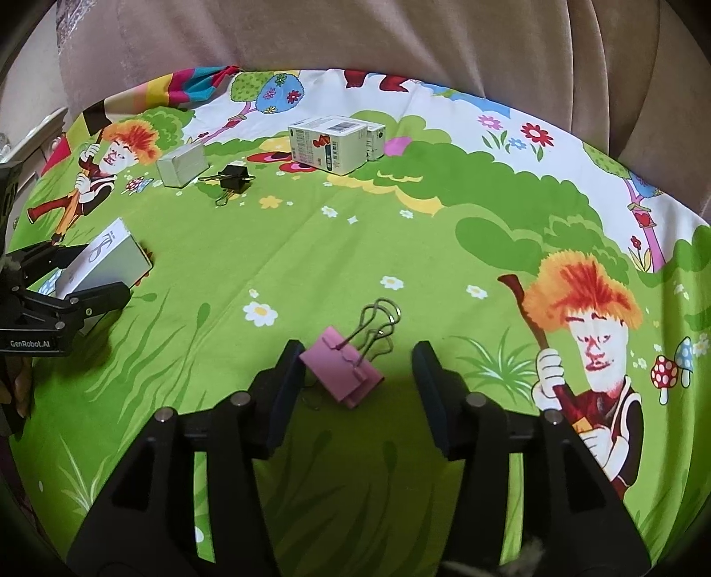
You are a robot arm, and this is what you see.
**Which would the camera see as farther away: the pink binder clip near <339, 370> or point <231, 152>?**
point <231, 152>

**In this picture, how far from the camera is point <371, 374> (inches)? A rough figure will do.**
4

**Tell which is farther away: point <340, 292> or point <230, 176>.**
point <230, 176>

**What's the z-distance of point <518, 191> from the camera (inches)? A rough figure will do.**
8

